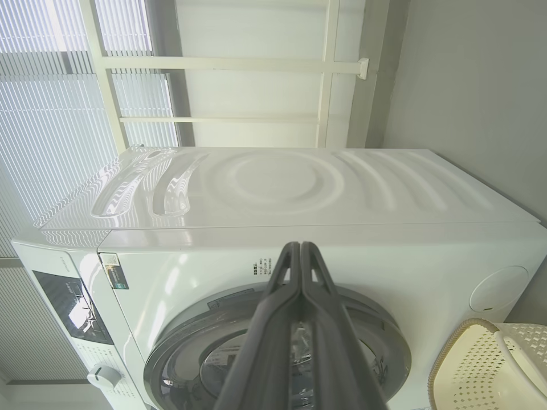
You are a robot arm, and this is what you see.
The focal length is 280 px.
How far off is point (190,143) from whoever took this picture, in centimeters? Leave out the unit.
146.2
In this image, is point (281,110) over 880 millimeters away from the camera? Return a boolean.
True
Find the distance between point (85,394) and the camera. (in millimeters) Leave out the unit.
2200
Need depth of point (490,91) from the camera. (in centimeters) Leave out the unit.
59.9
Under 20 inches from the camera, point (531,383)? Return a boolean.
True
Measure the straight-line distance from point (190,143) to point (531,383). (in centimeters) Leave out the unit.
148.0
